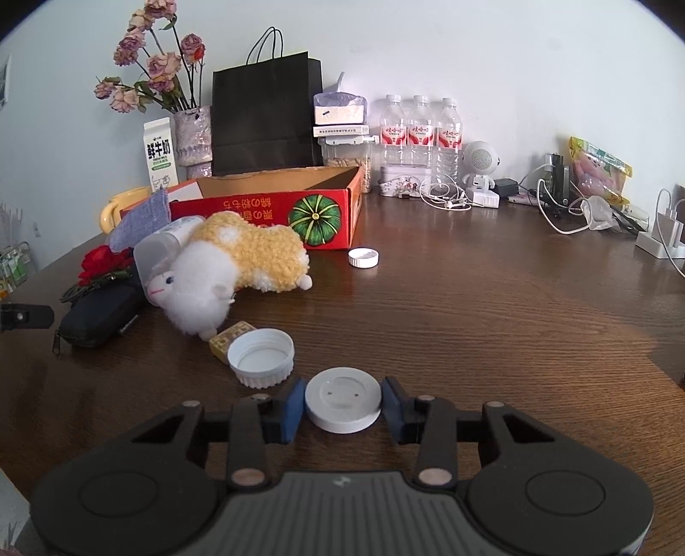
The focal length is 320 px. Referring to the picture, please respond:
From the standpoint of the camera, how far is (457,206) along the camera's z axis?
546 millimetres

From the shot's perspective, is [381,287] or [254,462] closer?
[254,462]

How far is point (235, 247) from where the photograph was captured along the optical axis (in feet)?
0.772

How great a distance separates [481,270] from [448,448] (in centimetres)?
28.5

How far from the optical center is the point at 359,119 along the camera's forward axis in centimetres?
55.2

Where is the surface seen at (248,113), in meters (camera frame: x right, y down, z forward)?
(-0.215, -0.442, 0.598)

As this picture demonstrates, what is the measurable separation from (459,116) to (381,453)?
70.5 cm

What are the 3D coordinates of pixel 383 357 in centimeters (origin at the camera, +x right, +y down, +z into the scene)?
(2.6, 3.2, 20.4)

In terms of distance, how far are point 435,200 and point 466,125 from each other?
0.827 feet

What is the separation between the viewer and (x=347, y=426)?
0.454 feet

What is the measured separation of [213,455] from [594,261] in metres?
0.491

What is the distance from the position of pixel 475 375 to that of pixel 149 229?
0.385 metres

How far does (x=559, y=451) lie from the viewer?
5.6cm

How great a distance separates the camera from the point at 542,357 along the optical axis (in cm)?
19.3

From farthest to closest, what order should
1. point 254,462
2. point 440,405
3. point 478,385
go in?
point 478,385
point 440,405
point 254,462

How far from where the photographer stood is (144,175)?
823 millimetres

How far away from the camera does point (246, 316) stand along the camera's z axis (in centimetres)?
25.0

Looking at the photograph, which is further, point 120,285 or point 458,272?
point 458,272

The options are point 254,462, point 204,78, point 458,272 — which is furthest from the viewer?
point 204,78

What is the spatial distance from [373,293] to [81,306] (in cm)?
27.5

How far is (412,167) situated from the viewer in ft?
1.953

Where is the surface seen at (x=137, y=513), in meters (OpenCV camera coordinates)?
(-0.036, 0.036, 0.038)
